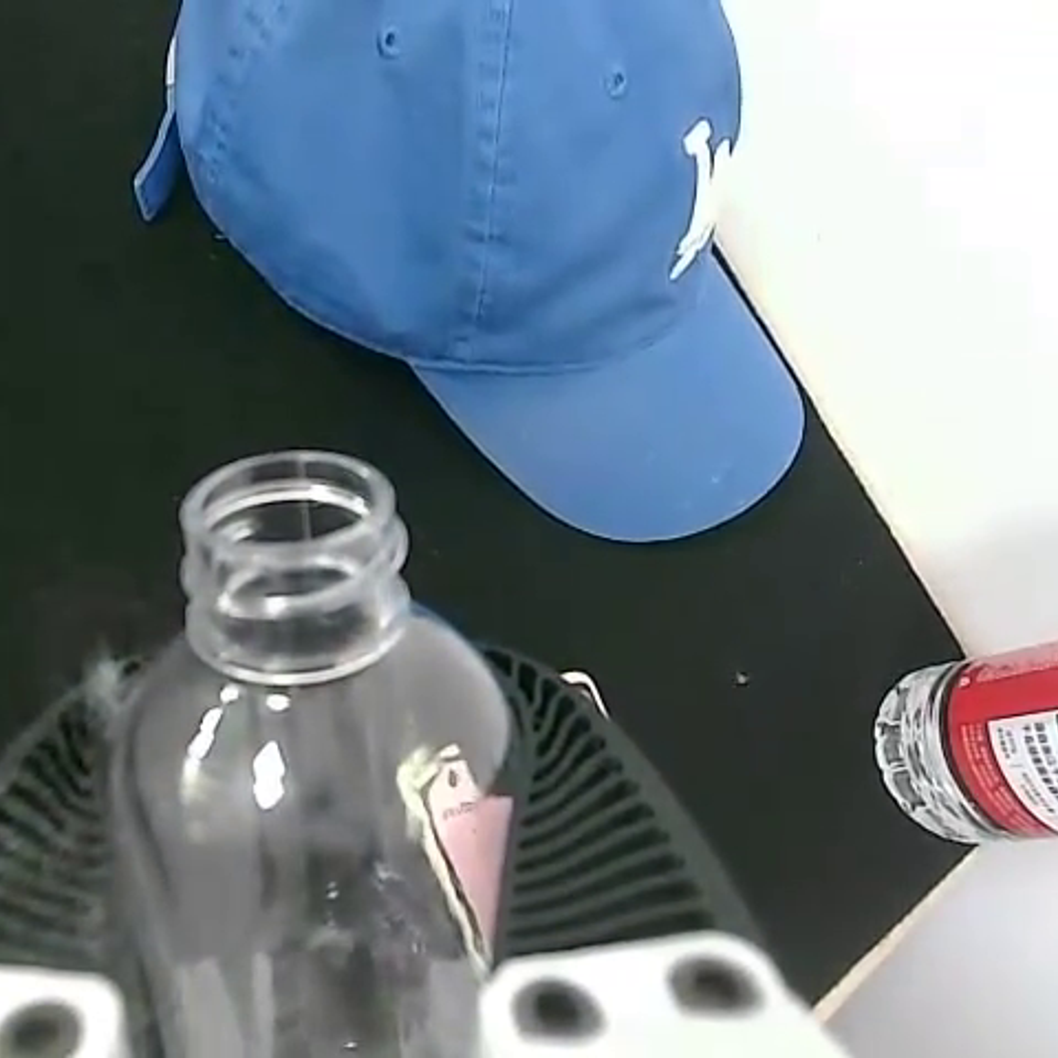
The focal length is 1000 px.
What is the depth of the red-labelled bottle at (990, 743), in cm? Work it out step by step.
Real size: about 5.7 cm
Opposite edges: (984, 657), (998, 839)
Apparent size = sqrt((998 - 984)^2 + (839 - 657)^2) = 183 px
Distance from the camera = focal length * real size / apparent size = 1000 * 5.7 / 183 = 31.1 cm
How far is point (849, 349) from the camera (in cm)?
39.1
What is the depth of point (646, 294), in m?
0.304
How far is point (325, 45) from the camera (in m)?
0.276
